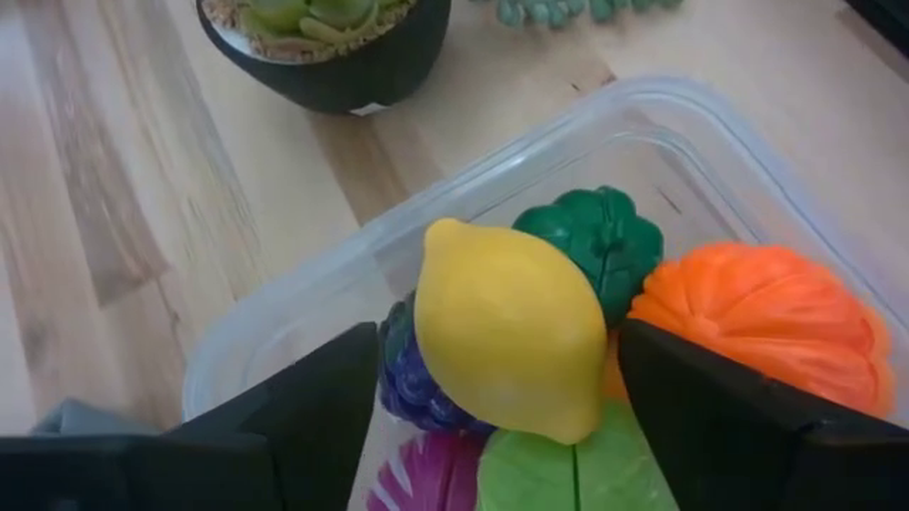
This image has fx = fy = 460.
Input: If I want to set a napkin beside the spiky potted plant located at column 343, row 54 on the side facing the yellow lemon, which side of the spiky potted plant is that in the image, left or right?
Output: Right.
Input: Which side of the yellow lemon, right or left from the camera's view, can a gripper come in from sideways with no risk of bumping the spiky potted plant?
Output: Right.
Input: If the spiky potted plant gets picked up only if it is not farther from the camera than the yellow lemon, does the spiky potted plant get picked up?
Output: No.
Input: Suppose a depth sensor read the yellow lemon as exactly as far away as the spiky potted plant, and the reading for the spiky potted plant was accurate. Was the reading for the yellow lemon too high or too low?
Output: Too high.
